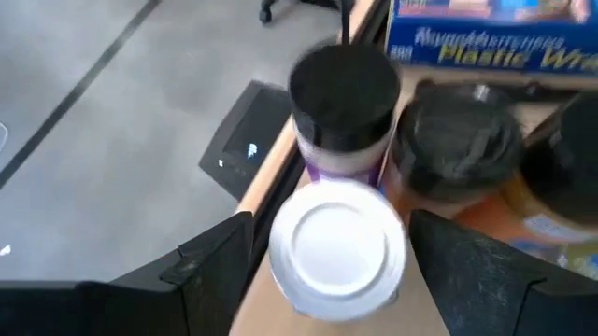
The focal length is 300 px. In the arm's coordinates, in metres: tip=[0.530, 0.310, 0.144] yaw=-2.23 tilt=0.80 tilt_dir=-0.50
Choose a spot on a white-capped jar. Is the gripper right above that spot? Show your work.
White-capped jar: at (338, 245)
Where the gripper would land: (329, 223)
Gap right in the picture ≈ 0.004 m
Gap up in the picture ≈ -0.012 m
Picture right, in the arm's axes = (cos(yaw), sin(yaw)) = (cos(-2.23), sin(-2.23)) = (-0.612, -0.790)
Picture up, in the arm's axes = (-sin(yaw), cos(yaw)) = (0.790, -0.612)
Move = gap right * picture right + gap up * picture up = 0.004 * (-0.612, -0.790) + (-0.012) * (0.790, -0.612) = (-0.012, 0.004) m
Goal = tip + move = (0.530, 0.310) + (-0.012, 0.004) = (0.518, 0.314) m
Length of the move = sqrt((-0.012)^2 + 0.004^2) = 0.013 m
Lined up (within 0.02 m)? 0.013 < 0.02, so yes
